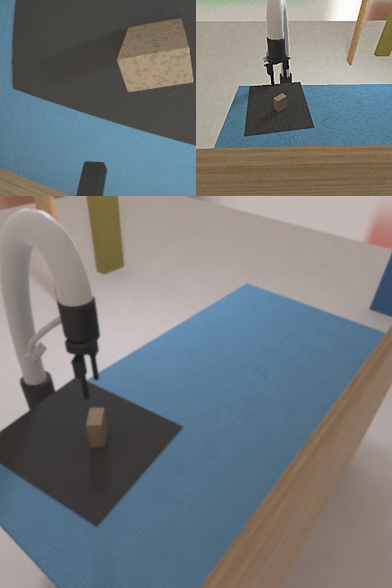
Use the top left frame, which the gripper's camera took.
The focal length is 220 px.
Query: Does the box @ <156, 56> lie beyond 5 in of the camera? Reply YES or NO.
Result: YES
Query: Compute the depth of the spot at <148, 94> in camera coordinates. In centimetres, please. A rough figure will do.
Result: About 30 cm from the camera.
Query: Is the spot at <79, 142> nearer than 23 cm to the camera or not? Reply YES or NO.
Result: NO
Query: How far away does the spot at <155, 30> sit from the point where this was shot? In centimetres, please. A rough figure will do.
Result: Estimated at 22 cm.
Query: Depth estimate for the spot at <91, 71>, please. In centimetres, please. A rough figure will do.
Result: 30 cm from the camera.
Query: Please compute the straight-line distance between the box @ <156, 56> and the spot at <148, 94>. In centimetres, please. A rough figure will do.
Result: That's roughly 13 cm.
